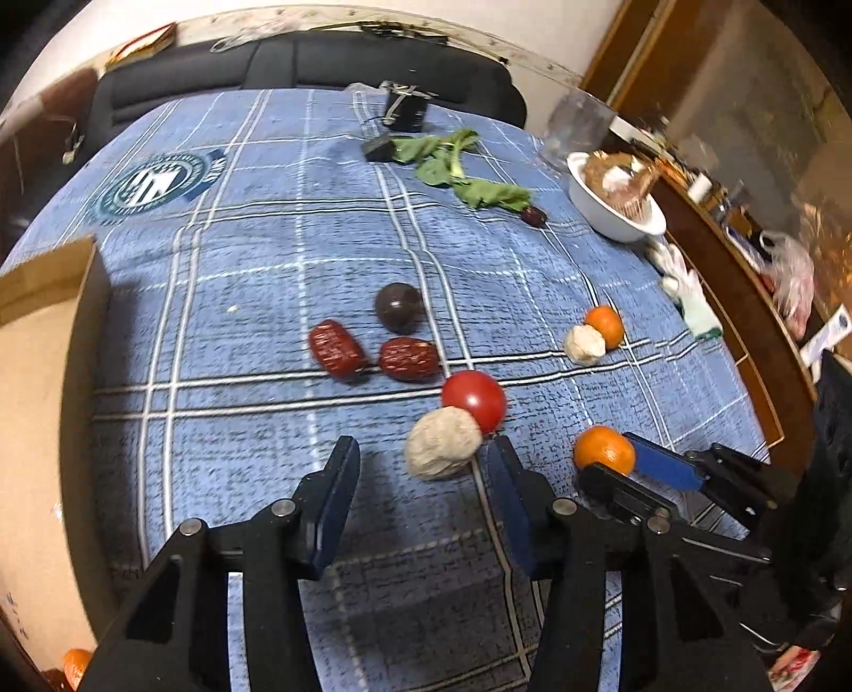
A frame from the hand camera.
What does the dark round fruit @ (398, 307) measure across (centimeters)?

2.7 cm

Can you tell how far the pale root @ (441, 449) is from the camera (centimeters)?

12.1 cm

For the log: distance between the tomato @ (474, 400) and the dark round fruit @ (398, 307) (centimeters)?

6.3 cm

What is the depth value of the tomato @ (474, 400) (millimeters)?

140 mm

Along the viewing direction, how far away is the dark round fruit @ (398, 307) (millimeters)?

168 mm

